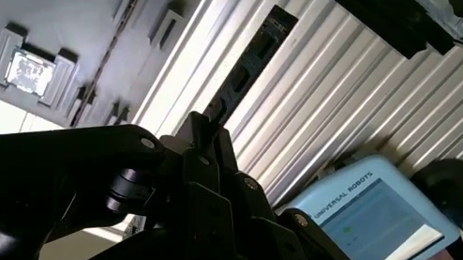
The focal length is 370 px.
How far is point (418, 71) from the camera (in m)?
0.380
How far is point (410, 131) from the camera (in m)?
0.422
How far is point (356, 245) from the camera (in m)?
0.467
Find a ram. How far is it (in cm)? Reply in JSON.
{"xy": [253, 63], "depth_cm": 13.5}
